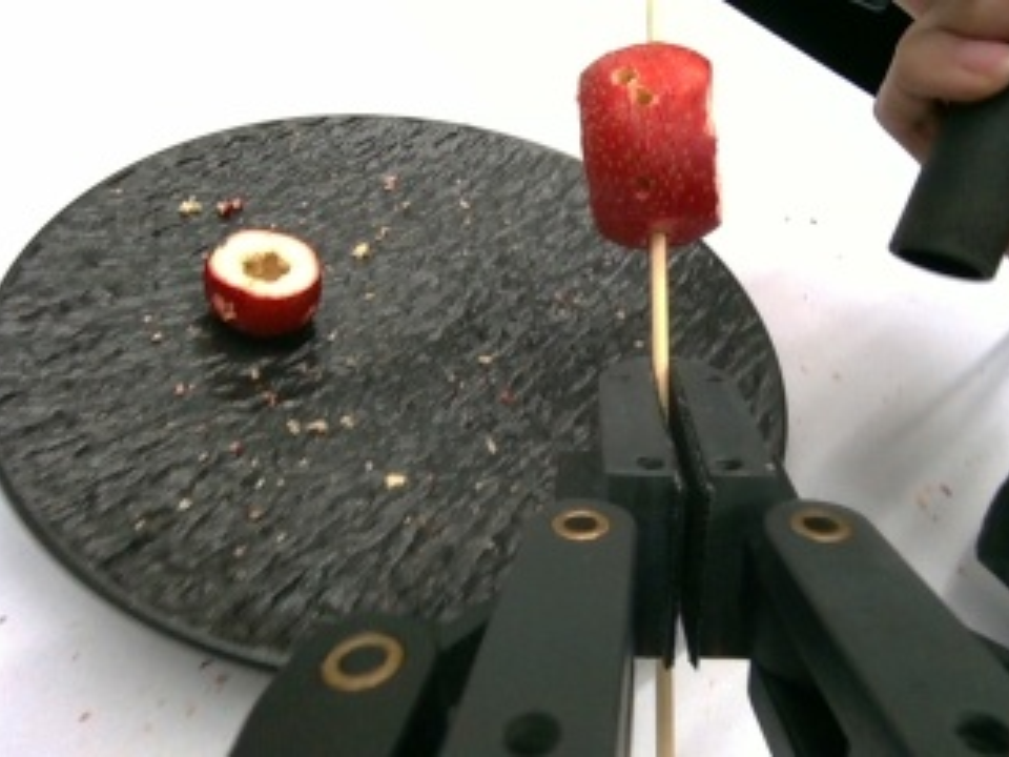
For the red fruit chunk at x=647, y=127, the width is 1.9 centimetres.
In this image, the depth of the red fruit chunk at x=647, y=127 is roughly 9.5 centimetres.
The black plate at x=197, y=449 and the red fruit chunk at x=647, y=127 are 12.7 centimetres apart.
